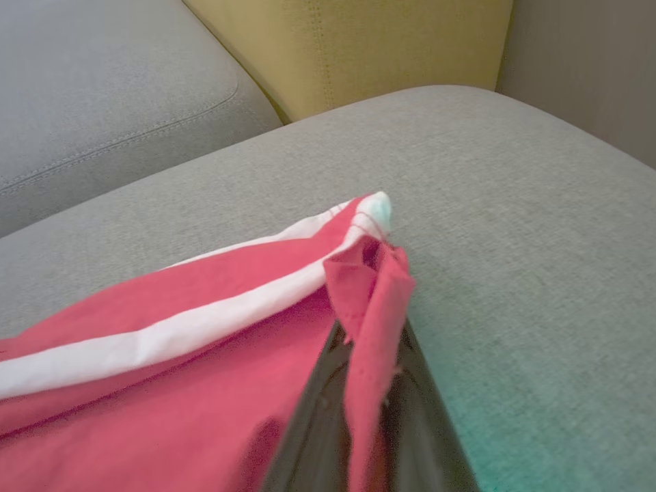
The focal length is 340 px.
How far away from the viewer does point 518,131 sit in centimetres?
23.0

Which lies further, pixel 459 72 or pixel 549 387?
pixel 459 72

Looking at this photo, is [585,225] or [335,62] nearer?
[585,225]

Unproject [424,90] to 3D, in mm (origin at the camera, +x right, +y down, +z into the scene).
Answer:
(86, -138, 302)

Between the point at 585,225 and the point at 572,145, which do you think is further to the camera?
the point at 572,145

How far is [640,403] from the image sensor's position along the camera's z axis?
102mm

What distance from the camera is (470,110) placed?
0.263 metres

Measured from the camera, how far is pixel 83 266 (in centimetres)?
20.5

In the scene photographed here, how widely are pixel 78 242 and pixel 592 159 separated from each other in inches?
12.85

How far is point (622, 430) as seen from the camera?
98 millimetres

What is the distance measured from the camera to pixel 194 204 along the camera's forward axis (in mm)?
229

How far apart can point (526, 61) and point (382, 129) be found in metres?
0.358

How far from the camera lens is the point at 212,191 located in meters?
0.237

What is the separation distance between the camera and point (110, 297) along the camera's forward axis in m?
0.145

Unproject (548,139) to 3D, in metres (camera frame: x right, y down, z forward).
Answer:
(0.150, -0.073, 0.219)

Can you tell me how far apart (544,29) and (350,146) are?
383 millimetres

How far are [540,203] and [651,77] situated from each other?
34.0cm
